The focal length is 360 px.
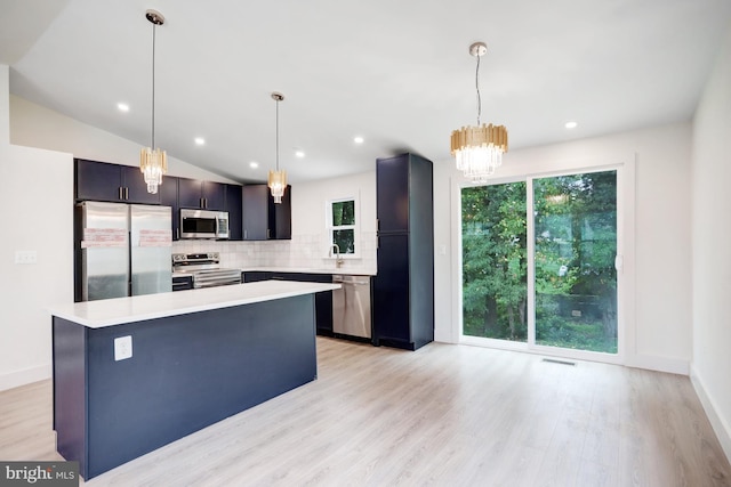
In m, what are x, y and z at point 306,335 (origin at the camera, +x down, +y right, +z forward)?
(0.85, -0.54, 3.31)

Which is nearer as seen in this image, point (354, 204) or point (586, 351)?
point (586, 351)

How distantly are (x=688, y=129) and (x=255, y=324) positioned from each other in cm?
414

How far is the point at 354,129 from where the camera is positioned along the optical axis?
155 inches

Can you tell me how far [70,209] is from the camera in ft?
12.2

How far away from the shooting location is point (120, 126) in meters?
4.43

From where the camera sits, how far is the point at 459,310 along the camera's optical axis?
14.7 ft

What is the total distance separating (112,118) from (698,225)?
19.6 feet

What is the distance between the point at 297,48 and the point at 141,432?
2.79 m

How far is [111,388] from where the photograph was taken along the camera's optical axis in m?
2.04

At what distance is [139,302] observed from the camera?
238 centimetres

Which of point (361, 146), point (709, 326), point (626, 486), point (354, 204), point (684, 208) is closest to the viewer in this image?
point (626, 486)

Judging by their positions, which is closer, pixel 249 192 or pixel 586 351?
pixel 586 351

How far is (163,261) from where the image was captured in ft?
15.0

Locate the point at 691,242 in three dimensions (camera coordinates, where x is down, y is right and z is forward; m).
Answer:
(-0.01, 2.88, 3.17)

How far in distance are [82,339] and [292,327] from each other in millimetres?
1545

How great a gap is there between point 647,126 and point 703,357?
2.07m

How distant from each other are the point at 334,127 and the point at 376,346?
2.65 m

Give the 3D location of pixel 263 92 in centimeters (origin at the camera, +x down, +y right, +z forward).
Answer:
(-144, -97, 343)

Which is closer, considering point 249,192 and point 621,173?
point 621,173

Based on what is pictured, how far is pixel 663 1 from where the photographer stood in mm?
1964

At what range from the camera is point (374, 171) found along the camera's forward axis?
5.10m

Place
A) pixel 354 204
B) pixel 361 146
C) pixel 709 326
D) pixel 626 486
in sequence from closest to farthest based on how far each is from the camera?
pixel 626 486
pixel 709 326
pixel 361 146
pixel 354 204
